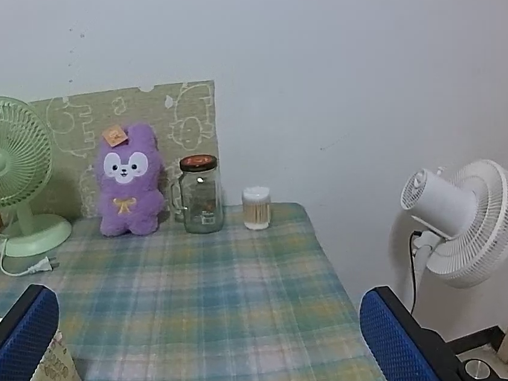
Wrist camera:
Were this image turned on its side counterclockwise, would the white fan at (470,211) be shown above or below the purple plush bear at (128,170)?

Above

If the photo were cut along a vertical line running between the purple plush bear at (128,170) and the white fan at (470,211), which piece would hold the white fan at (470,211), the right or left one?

Right

